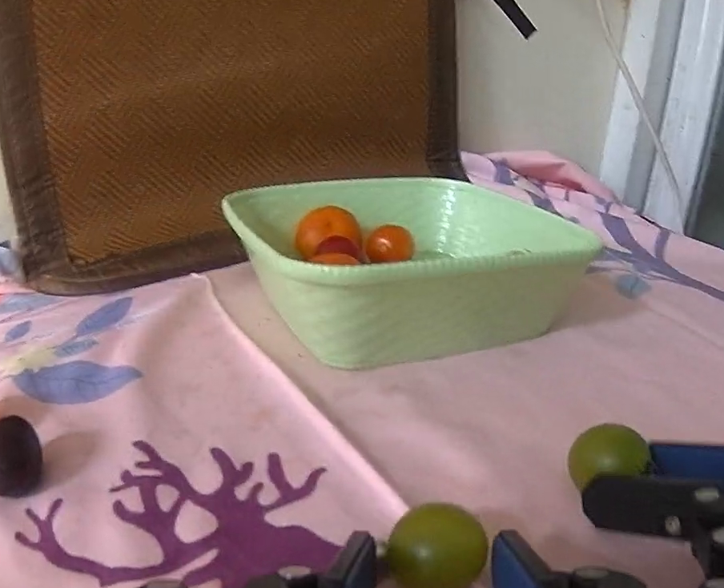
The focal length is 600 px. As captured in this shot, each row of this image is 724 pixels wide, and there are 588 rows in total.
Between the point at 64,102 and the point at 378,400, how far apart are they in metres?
0.333

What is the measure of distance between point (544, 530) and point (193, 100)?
0.392 meters

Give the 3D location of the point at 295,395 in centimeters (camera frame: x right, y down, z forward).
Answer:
(-2.7, 4.0, 24.0)

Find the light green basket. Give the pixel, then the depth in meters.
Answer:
(429, 321), 0.262 meters

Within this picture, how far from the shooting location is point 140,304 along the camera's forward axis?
13.18 inches

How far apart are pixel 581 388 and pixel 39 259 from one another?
1.253 ft

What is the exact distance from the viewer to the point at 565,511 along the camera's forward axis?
7.30 inches

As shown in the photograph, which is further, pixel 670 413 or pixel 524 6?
pixel 524 6

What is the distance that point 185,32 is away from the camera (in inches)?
16.20

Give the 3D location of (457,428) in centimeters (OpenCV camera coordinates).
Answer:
(3.7, 5.2, 22.7)

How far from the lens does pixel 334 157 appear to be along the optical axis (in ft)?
1.658

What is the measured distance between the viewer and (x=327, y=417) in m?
0.221

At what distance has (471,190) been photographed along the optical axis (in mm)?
400

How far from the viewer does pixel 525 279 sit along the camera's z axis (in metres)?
0.270

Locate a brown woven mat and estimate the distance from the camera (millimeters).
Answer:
(221,41), 427 millimeters

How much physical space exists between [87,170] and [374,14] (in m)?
0.259

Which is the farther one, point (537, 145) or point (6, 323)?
point (537, 145)

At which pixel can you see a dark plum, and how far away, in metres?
[6, 467], 0.176 metres

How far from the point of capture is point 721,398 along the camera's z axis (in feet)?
0.839

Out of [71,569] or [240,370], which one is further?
[240,370]
